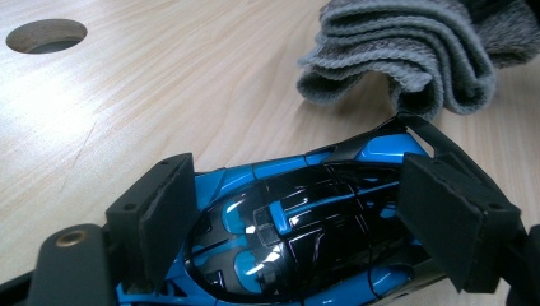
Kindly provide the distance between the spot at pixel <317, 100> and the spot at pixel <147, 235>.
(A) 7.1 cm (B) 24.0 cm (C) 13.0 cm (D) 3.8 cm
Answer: (C) 13.0 cm
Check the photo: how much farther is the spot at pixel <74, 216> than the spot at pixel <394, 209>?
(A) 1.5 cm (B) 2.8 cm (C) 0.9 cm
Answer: (B) 2.8 cm
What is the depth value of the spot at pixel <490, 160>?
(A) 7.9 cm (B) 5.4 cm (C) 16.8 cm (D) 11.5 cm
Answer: (C) 16.8 cm
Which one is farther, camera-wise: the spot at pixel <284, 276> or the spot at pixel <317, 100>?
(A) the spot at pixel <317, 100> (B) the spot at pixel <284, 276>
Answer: (A) the spot at pixel <317, 100>
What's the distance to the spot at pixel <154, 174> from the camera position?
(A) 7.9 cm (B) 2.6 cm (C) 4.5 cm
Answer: (A) 7.9 cm
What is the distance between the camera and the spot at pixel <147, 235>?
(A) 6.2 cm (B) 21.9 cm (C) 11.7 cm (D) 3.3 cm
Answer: (A) 6.2 cm
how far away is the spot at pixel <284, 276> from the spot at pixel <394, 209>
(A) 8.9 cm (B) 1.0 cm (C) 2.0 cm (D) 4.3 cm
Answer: (D) 4.3 cm
